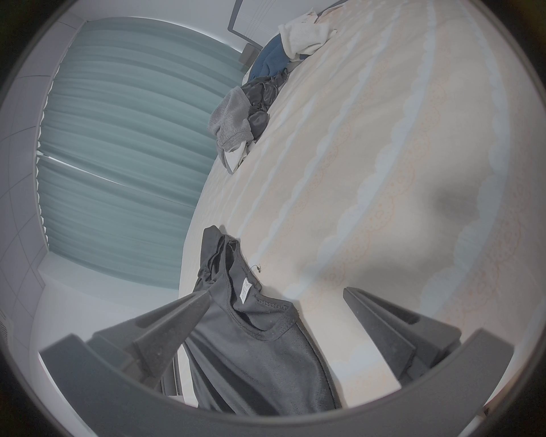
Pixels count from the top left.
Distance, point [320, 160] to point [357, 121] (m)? roughly 0.056 m
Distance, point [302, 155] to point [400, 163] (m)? roughly 0.116 m
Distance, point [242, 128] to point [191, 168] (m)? roughly 1.349 m
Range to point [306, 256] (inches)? roughly 5.2 in
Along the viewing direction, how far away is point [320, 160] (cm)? roughly 14.8 cm
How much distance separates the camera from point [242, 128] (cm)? roughly 30.3 cm
